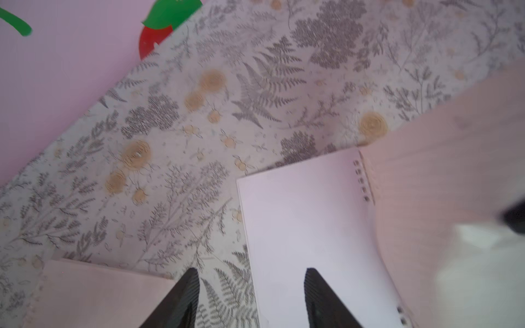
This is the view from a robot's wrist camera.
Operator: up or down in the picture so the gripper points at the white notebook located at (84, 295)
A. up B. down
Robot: B
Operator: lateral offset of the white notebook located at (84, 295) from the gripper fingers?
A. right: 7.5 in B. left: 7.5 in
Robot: B
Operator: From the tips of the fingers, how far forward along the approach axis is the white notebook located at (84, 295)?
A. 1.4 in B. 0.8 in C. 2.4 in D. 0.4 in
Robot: C
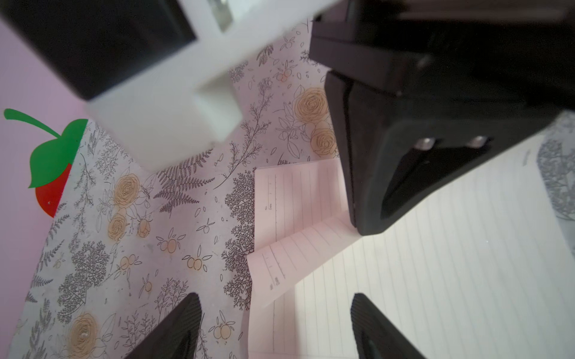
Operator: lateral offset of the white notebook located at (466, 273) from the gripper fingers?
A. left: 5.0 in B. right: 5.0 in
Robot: B
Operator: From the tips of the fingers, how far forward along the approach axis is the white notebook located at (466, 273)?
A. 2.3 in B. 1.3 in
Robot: B
